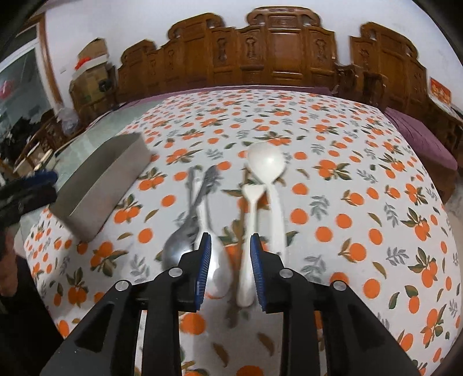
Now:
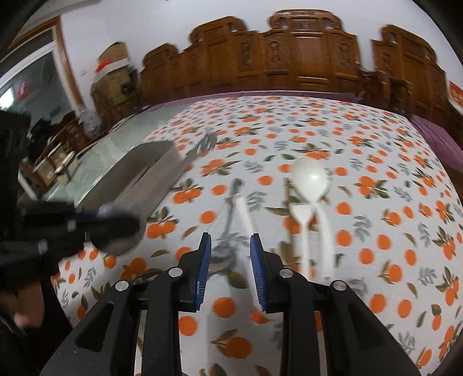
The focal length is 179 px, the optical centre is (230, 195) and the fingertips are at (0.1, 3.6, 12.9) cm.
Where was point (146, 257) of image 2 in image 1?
[113, 240]
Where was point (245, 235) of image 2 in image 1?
[200, 215]
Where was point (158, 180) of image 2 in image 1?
[125, 171]
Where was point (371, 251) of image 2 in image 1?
[329, 229]
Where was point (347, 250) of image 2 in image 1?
[302, 228]
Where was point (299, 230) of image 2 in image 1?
[248, 208]
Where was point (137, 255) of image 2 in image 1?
[105, 239]
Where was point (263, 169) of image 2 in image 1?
[223, 155]
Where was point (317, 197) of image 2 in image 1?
[272, 179]
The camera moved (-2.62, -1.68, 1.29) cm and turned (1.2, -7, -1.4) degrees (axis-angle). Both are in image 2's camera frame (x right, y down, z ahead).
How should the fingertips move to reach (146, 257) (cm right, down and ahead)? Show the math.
Match in image 1: (113, 240)
Lens distortion: significant, but it mostly cancels in the depth
With the camera's turn undone = (113, 240) rotated by (-1.2, 7, 1.4) degrees = (141, 238)
Shift in y = 238 - 257 = -19 px
Pixels from centre = 238 - 195 = 43 px
Depth = (focal length * move down - pixels from centre * move ahead) / shift = (179 * (-1.68) - 43 * 1.29) / (-19) = (-300.72 - 55.47) / (-19) = -356.19 / (-19) = 18.7 cm
Right of the camera ≈ -10.0 cm
Down from the camera ≈ 7.4 cm
From the fingertips = (right, down, depth) - fingertips = (-10.0, 7.4, 18.7) - (0.1, 3.6, 12.9) = (-10.1, 3.8, 5.8) cm
Between the fingers? no
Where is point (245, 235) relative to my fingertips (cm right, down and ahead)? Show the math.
Match in image 1: (200, 215)
Lens distortion: small
With the camera's turn undone = (200, 215) rotated by (-1.2, 7, 1.4) degrees = (222, 218)
Shift in x = 222 - 245 = -23 px
Pixels from centre = 222 - 230 = -8 px
Depth = (focal length * move right - pixels from centre * move ahead) / shift = (179 * (-2.62) - (-8) * 1.29) / (-23) = (-468.98 - (-10.32)) / (-23) = -458.66 / (-23) = 19.9 cm
Right of the camera = (x - centre x) * depth / focal length = (245 - 230) * 19.9 / 179 = 1.7 cm
Down from the camera = (y - centre y) * depth / focal length = (235 - 195) * 19.9 / 179 = 4.4 cm
From the fingertips = (right, down, depth) - fingertips = (1.7, 4.4, 19.9) - (0.1, 3.6, 12.9) = (1.6, 0.8, 7.0) cm
Between the fingers? no
